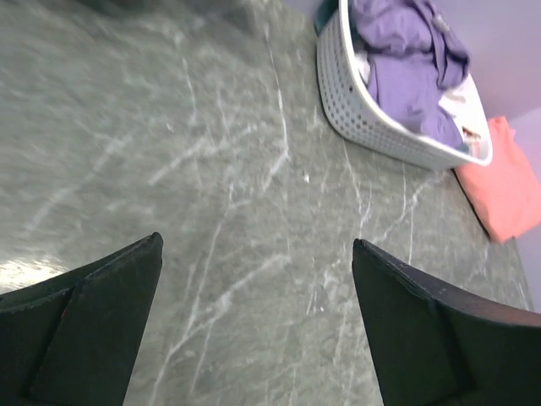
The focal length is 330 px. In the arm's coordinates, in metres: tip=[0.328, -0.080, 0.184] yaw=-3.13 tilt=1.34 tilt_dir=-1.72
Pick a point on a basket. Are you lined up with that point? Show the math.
Basket: at (356, 116)
Going straight down, the gripper lands at: (151, 292)
Error right in the picture: about 0.208 m
Error up in the picture: about 0.236 m
Picture right, in the arm's axes = (cos(yaw), sin(yaw)) = (cos(-3.13), sin(-3.13)) = (-1.000, -0.012)
Picture up, in the arm's axes = (-sin(yaw), cos(yaw)) = (0.012, -1.000)
Move = error right * picture right + error up * picture up = 0.208 * (-1.000, -0.012) + 0.236 * (0.012, -1.000) = (-0.205, -0.238) m
New position = tip + move = (0.328, -0.080) + (-0.205, -0.238) = (0.123, -0.318) m
Distance to move = sqrt((-0.205)^2 + (-0.238)^2) = 0.314 m
Lined up (within 0.02 m)? 0.314 >= 0.02, so no
